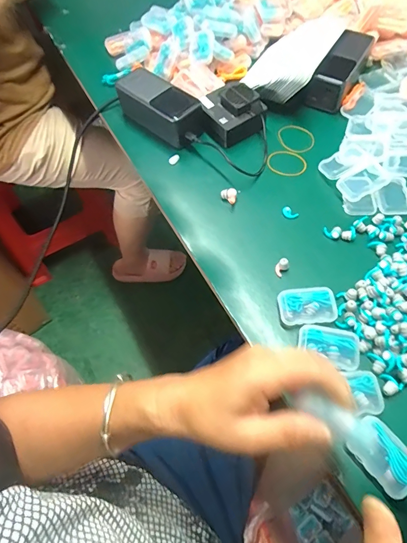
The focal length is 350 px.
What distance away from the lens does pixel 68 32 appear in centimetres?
74.1

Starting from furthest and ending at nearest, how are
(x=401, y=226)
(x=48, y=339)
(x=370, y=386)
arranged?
1. (x=48, y=339)
2. (x=401, y=226)
3. (x=370, y=386)

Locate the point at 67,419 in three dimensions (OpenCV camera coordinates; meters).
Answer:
(-0.111, 0.120, 0.296)

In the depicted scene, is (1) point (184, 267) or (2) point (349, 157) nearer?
(2) point (349, 157)

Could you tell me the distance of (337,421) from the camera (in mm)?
235

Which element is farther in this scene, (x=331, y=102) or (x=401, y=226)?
(x=331, y=102)

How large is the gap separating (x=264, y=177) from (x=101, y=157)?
0.47 metres

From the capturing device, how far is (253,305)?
37.0 centimetres

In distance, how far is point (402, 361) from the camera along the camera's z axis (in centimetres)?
32.0

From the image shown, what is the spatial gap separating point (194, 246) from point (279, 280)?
105 millimetres

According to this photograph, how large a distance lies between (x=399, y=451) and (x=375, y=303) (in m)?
0.13

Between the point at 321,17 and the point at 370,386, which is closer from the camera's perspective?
the point at 370,386

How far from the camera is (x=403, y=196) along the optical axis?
1.357 feet

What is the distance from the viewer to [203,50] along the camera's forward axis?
19.49 inches

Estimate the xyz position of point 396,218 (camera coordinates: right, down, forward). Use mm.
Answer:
(221, -61, 398)

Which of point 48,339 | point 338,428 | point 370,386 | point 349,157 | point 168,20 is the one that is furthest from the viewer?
point 48,339

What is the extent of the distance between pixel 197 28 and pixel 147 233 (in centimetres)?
58.6

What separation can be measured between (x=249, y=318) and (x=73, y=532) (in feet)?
0.72

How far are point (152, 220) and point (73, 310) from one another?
460 millimetres

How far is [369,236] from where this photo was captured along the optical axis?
15.61 inches

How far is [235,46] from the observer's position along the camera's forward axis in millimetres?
539

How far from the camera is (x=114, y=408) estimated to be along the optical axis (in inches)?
11.08

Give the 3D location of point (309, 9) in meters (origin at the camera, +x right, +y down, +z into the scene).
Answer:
(0.179, -0.443, 0.581)
